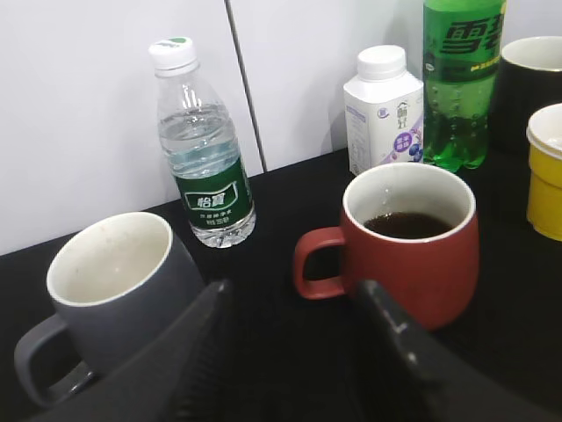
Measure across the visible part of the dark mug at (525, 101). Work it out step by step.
Physical size ≈ 11.5 cm
Endpoints: (515, 154), (539, 37)
Size in the image = sqrt((539 - 515)^2 + (154 - 37)^2) = 119 px
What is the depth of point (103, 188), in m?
0.414
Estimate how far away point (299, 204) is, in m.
0.401
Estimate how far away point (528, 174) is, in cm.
38.5
